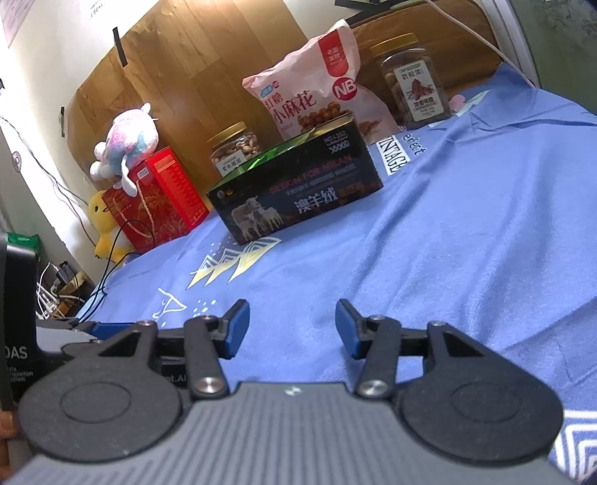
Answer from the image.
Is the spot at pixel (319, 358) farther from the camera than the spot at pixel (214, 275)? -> No
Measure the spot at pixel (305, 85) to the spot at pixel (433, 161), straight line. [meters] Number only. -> 0.293
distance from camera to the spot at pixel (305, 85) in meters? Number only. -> 0.442
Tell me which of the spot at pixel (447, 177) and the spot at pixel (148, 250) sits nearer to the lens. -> spot at pixel (447, 177)
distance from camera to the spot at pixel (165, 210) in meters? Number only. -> 0.573
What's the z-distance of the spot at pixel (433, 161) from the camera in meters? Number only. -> 0.259
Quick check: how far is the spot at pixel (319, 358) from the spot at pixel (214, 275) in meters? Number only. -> 0.210
